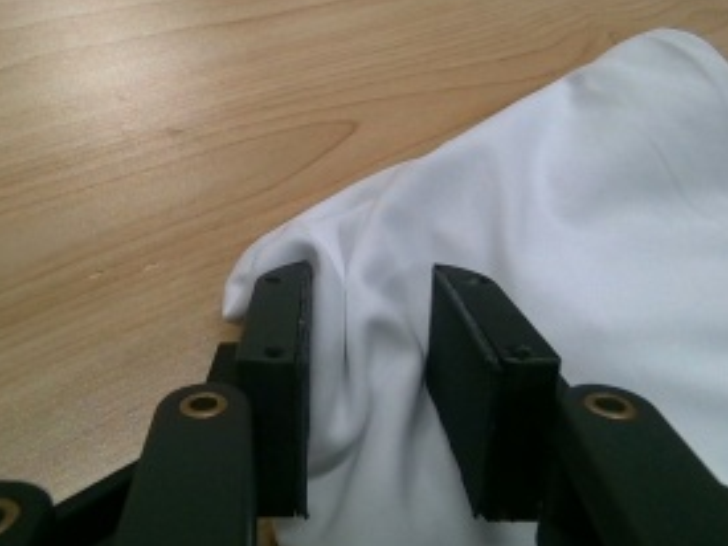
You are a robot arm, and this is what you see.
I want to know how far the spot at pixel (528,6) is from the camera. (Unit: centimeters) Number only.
19.8
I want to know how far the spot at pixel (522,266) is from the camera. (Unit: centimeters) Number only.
9.6
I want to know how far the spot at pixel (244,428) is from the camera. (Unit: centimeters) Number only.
6.5
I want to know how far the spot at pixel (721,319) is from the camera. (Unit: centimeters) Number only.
9.7
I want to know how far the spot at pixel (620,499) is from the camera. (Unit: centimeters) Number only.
5.5
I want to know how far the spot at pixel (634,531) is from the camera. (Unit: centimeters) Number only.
5.2
